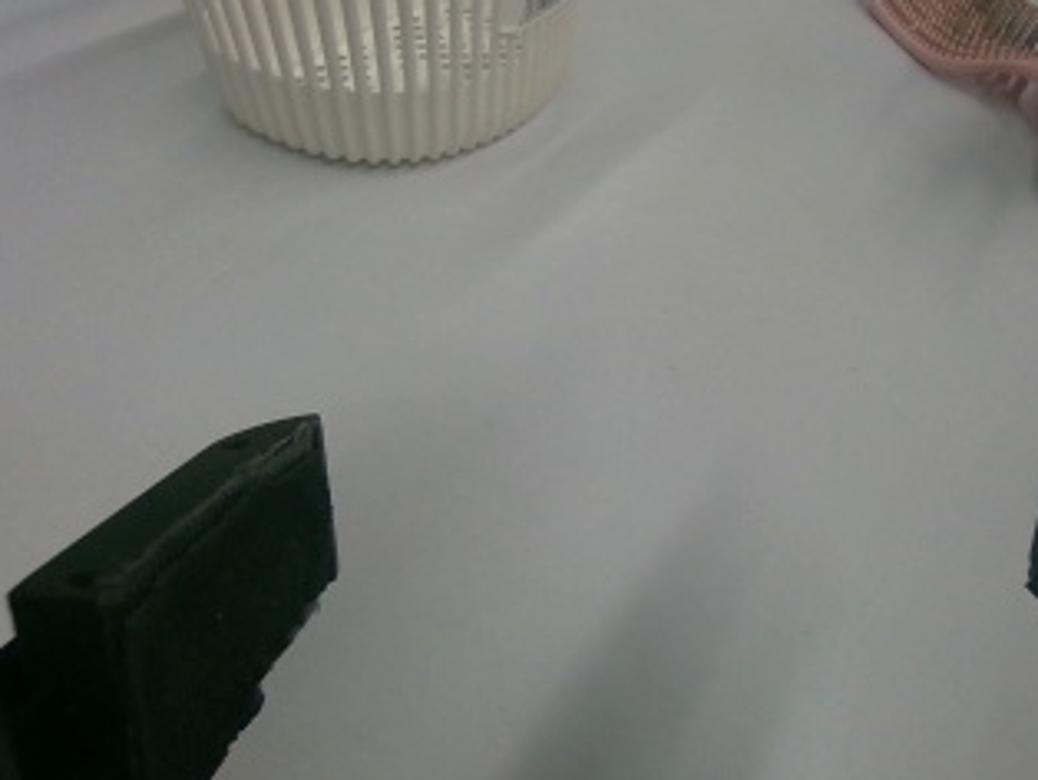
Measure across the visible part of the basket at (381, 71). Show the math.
Physical size ≈ 12.3 cm
Opposite edges: (219, 80), (560, 80)
Apparent size = 560 - 219 = 341 px
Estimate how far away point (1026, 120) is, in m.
0.36
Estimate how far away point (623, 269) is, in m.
0.25
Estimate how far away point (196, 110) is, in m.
0.27
